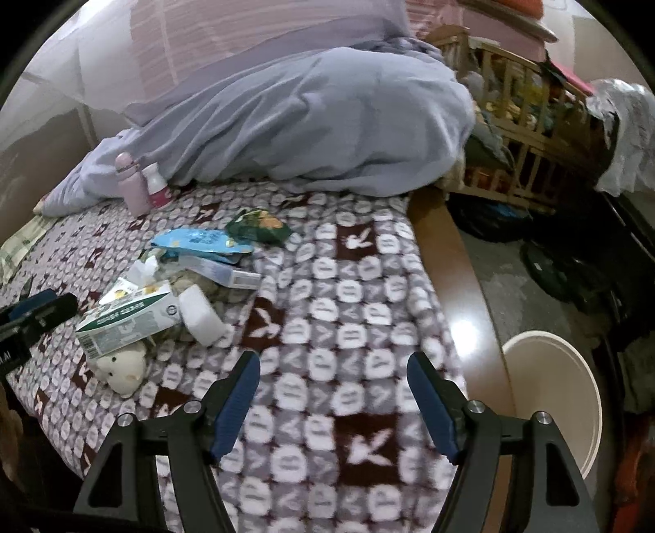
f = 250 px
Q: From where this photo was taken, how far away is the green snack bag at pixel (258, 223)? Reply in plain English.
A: Somewhere near 30.1 centimetres.
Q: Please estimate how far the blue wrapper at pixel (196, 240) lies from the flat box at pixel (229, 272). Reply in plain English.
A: Roughly 7.3 centimetres in a straight line.
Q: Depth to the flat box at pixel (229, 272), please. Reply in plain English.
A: It's about 22.9 centimetres away.
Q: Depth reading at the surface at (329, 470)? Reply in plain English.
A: The camera is 14.4 centimetres from the surface at (329, 470).
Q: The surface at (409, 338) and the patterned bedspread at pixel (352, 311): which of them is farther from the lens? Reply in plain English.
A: I'd go with the patterned bedspread at pixel (352, 311).
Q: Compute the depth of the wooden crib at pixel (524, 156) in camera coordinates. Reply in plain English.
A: The wooden crib at pixel (524, 156) sits about 63.6 centimetres away.
